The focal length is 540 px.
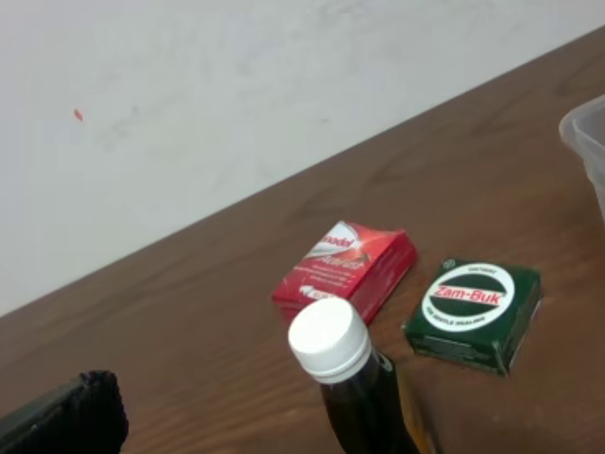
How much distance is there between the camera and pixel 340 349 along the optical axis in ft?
0.690

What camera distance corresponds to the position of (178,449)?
1.219 feet

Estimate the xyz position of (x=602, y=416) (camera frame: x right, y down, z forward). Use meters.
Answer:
(0.144, 0.092, 0.246)

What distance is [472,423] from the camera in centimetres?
27.8

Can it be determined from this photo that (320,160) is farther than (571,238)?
Yes

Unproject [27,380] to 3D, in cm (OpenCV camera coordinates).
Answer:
(-26.3, 14.7, 55.2)

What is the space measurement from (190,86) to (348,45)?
0.590ft

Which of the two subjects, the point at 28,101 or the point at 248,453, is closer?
the point at 248,453

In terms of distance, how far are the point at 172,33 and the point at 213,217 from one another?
21.4 centimetres

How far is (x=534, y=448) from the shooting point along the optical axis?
0.825 ft

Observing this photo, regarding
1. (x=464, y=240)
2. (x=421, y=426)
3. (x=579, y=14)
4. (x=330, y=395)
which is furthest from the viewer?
(x=579, y=14)

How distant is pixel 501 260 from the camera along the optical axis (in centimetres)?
36.4

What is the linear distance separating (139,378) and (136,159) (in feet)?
0.893

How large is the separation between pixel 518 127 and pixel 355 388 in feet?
1.211

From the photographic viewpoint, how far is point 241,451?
1.124 feet

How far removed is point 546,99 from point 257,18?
12.27 inches

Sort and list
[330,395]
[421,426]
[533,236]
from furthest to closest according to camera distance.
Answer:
1. [533,236]
2. [421,426]
3. [330,395]

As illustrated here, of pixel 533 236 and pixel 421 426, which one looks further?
pixel 533 236

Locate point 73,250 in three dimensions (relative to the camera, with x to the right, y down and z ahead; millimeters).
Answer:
(-277, 27, 688)

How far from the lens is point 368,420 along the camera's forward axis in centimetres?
22.1

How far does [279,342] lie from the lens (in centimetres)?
41.1

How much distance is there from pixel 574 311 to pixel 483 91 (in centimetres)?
35.8

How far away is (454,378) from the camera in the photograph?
307 mm
